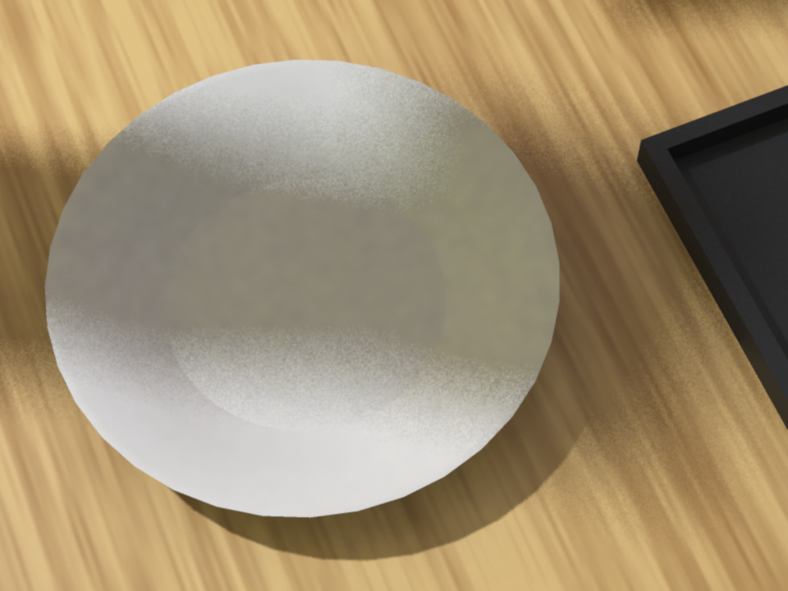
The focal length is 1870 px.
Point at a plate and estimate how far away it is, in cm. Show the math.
Pixel: (302, 288)
Endpoints: (45, 288), (558, 288)
Size in the image = 558 − 45 = 513 px
Actual size ≈ 16.3 cm
Distance = focal length × actual size ÷ size in the image = 1870 × 16.3 ÷ 513 = 59.4 cm
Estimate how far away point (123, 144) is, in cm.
62.2
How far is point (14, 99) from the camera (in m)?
0.656
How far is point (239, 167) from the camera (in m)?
0.634
